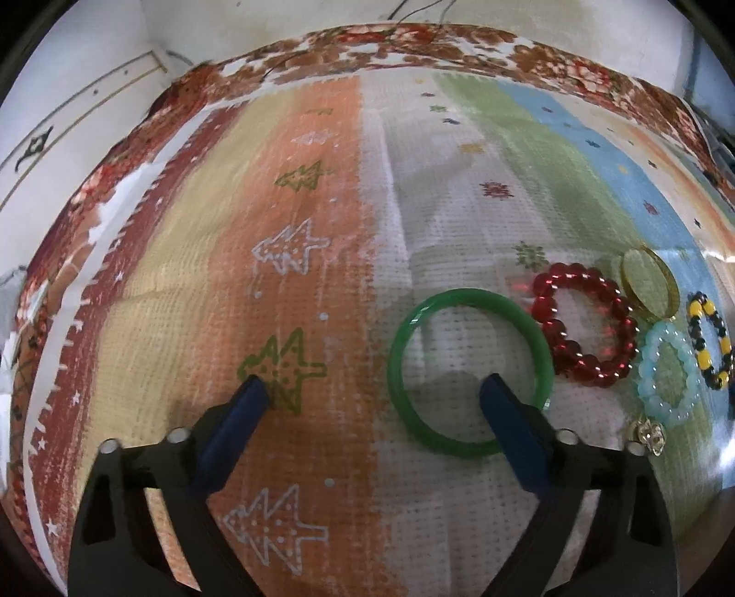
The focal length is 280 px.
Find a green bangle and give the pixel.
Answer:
[468,372]

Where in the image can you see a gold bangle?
(649, 286)

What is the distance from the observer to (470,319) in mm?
121

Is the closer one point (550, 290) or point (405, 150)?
point (550, 290)

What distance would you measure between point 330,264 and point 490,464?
0.117 metres

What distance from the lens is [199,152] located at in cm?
26.0

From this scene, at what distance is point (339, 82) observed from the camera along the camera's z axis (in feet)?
1.119

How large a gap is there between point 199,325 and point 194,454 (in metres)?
0.086

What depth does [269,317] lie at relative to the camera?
0.414 ft

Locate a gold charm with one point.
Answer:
[648,434]

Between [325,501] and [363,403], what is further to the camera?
[363,403]

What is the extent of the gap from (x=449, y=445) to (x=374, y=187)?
0.154 m

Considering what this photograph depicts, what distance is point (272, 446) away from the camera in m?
0.094

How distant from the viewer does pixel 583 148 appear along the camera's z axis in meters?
0.217

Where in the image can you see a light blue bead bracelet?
(668,376)

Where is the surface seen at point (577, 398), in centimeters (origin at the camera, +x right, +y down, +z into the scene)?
(9.2, 4.3, 9.6)

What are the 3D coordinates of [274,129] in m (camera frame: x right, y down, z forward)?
(-0.105, -0.188, 0.251)

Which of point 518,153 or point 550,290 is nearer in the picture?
point 550,290

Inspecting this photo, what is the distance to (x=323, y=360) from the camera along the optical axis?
0.374 ft

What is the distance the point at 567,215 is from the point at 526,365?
0.401 ft

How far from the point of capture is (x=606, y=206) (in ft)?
0.534

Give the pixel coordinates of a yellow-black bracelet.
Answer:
[709, 345]

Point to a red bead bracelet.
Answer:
(584, 335)
